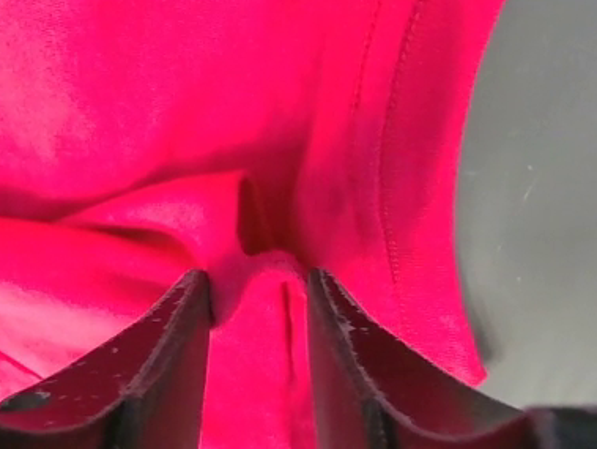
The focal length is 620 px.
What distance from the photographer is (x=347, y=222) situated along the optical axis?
0.490 ft

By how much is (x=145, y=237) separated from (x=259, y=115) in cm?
4.6

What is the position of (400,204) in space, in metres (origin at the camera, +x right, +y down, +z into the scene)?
(0.024, -0.005, 0.144)

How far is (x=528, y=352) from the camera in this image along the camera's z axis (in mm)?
171

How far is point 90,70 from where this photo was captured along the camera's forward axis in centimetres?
13.9

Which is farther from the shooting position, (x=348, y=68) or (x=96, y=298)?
(x=96, y=298)

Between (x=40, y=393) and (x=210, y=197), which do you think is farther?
(x=210, y=197)

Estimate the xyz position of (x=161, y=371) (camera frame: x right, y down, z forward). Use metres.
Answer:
(-0.019, 0.020, 0.085)

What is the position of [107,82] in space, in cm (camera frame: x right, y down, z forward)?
(-4.4, -3.3, 14.0)

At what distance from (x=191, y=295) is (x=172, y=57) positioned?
5.2 centimetres

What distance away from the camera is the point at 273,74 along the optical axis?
13.2 centimetres

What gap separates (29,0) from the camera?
0.431ft

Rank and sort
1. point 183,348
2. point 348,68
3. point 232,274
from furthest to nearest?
point 232,274
point 348,68
point 183,348

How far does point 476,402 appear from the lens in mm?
76

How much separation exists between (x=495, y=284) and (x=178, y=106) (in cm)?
9.0

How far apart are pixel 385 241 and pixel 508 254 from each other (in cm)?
3.0

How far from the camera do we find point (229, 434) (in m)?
0.179

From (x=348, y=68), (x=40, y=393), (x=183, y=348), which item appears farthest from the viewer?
(x=348, y=68)

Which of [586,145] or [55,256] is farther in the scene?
[55,256]

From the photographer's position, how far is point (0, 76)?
147mm

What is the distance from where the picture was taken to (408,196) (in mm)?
142
